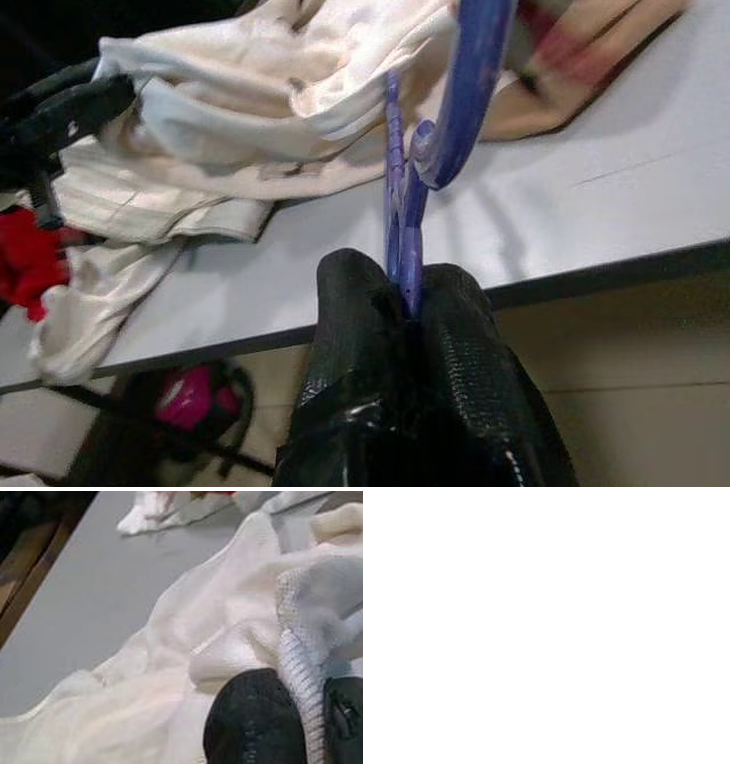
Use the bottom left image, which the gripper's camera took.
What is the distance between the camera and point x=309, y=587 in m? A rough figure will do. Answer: 0.09 m
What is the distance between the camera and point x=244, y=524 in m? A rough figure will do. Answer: 0.44 m
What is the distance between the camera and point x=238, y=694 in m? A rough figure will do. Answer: 0.08 m
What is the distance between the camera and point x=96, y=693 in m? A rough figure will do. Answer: 0.39 m
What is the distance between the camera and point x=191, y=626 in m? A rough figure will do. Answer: 0.41 m
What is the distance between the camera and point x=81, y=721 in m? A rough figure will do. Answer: 0.37 m
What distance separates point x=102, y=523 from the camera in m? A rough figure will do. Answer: 0.74 m
